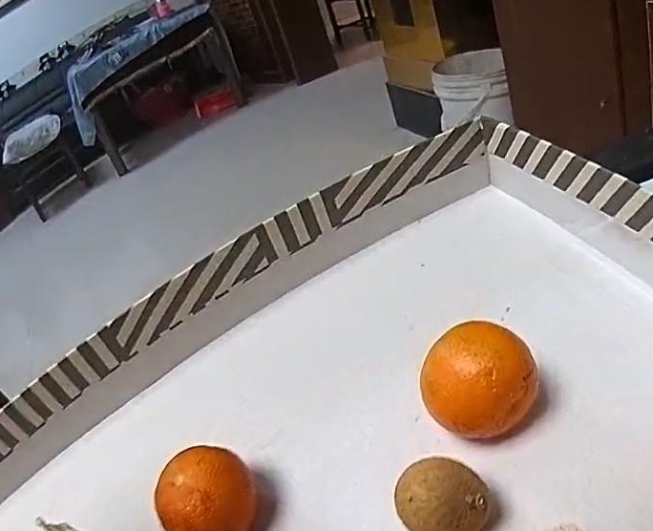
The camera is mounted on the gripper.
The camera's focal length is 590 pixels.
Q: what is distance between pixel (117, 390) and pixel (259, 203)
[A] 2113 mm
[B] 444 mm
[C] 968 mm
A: A
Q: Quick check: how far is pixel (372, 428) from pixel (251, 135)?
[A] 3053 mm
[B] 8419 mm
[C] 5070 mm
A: A
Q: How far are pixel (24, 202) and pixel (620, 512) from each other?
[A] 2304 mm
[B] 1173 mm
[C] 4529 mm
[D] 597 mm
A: C
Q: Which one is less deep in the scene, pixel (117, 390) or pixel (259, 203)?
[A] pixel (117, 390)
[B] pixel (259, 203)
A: A
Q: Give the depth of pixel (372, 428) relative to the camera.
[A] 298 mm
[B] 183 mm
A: B
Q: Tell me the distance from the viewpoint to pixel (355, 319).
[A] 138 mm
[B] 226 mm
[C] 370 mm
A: B
